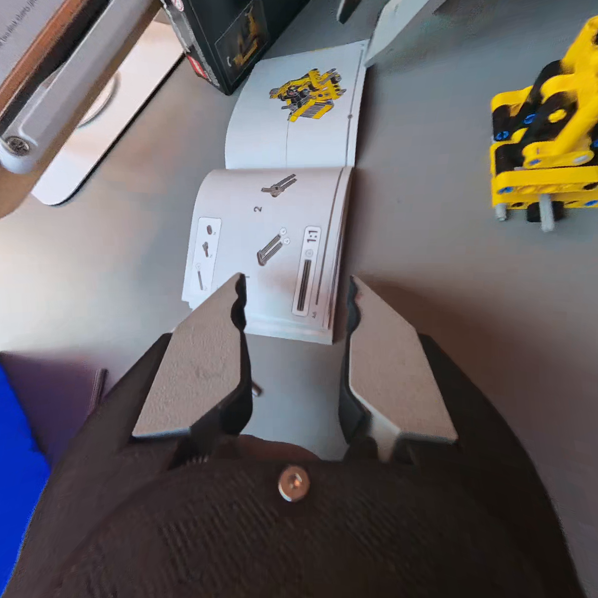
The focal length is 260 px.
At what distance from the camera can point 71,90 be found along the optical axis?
0.563ft

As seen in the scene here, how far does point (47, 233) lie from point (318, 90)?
27.7 cm

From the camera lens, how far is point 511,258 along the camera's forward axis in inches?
5.68

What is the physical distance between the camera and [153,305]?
0.197 m

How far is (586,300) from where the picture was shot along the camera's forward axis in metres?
0.131

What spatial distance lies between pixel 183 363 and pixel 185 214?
169 millimetres

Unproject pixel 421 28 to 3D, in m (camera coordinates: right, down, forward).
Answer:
(0.091, -0.204, 0.199)

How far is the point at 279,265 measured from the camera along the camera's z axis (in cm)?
16.4

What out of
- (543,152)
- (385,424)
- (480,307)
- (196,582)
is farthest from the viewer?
(480,307)

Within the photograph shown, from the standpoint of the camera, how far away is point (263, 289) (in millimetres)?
167

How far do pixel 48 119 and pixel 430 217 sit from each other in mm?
251

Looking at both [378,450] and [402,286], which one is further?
[402,286]

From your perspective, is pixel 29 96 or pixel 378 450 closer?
pixel 378 450

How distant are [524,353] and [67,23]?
340mm

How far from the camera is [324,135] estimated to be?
18.3 centimetres

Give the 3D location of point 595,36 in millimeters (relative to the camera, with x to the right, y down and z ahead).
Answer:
(101, -90, 91)

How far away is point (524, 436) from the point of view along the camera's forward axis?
0.405 ft

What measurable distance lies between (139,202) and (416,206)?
0.224m

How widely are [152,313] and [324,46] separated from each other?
0.843ft

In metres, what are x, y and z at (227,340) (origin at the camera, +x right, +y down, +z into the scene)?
(-0.025, 0.014, 0.088)

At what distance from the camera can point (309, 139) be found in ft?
0.610

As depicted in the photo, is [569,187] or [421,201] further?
[421,201]

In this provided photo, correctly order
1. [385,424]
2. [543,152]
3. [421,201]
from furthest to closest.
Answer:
[421,201] > [543,152] > [385,424]
